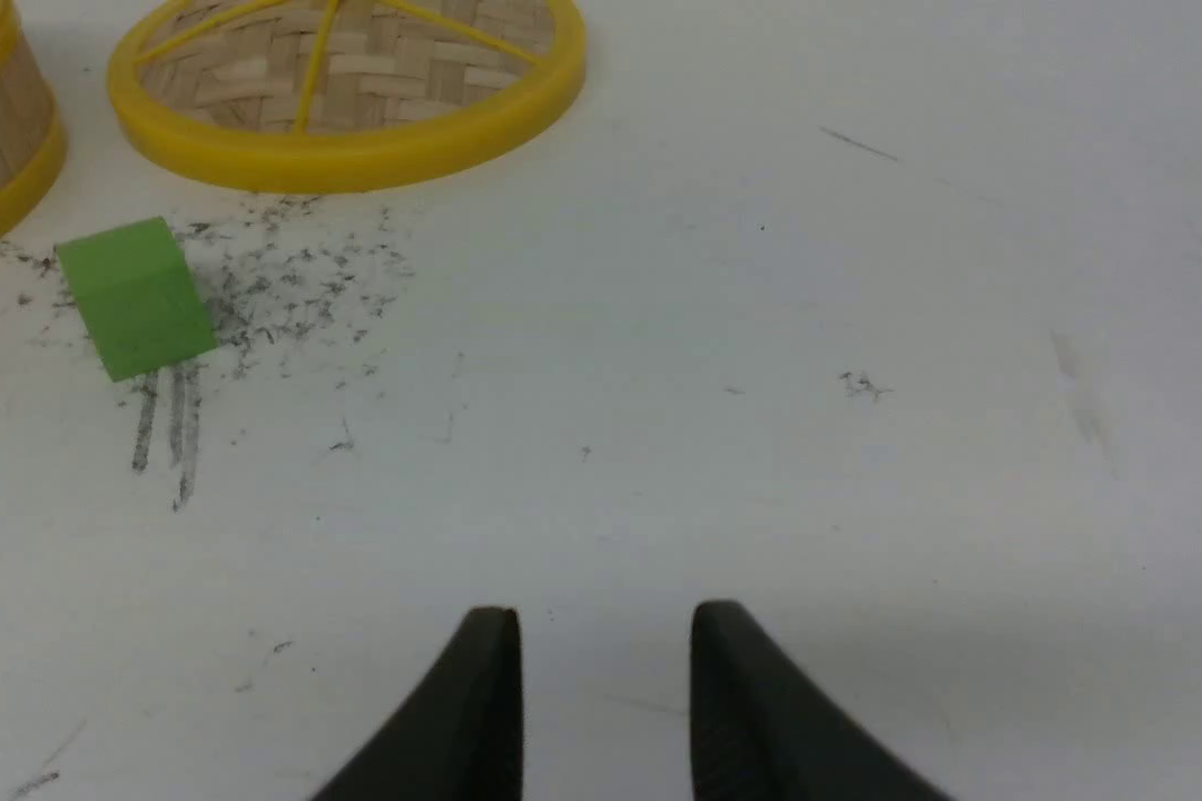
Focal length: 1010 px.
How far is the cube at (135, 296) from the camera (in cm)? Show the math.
True size ~ 4.0 cm
Opposite edges: (108, 231), (165, 365)
Apparent size = sqrt((165 - 108)**2 + (365 - 231)**2) = 146 px
Distance from the camera = focal length * true size / apparent size = 1010 * 4.0 / 146 = 27.7 cm
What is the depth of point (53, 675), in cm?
22.3
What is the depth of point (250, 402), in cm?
28.2
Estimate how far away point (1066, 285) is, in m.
0.305
